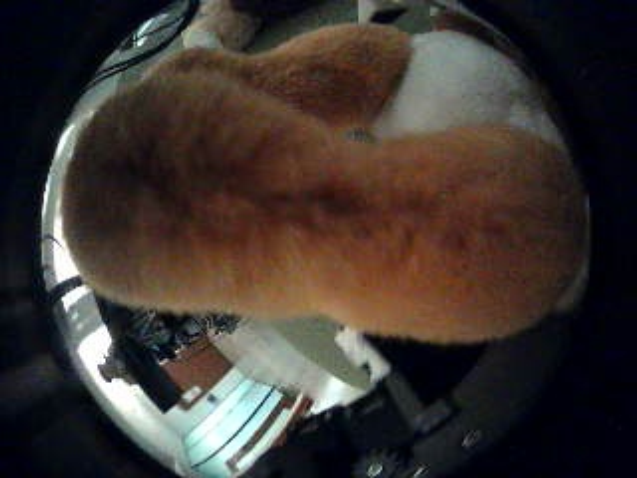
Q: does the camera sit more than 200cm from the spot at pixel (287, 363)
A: no
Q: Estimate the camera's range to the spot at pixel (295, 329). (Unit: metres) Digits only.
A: 0.171
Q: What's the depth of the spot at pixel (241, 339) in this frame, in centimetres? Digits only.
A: 137.1
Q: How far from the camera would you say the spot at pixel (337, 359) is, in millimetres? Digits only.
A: 159
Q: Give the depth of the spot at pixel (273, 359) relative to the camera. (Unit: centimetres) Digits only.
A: 117.8
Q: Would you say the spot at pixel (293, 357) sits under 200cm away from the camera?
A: yes
